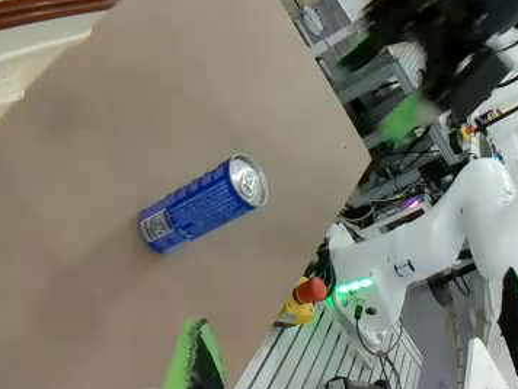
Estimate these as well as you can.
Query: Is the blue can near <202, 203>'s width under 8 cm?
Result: Yes
